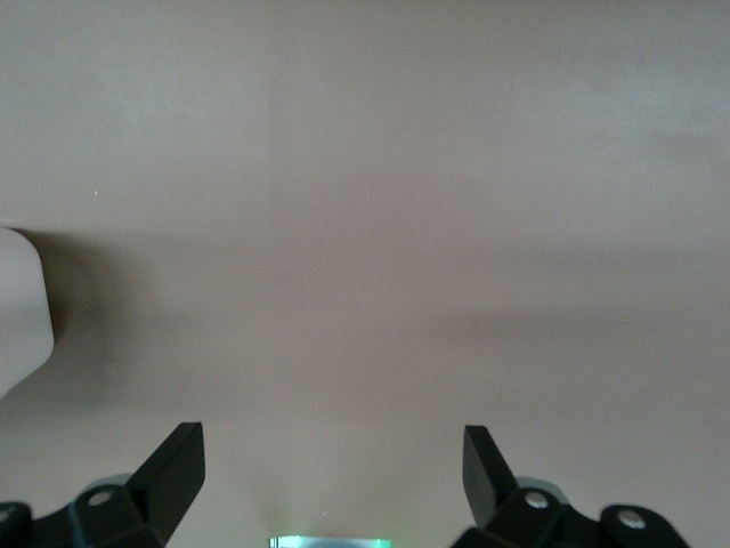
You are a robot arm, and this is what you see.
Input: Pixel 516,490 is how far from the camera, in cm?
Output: 11.5 cm
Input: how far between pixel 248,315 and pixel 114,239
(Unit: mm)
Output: 196 mm
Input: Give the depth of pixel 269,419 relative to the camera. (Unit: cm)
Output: 63.1 cm
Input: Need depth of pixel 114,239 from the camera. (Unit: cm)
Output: 56.5 cm
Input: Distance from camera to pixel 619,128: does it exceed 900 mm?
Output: No
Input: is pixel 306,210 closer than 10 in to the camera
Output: No
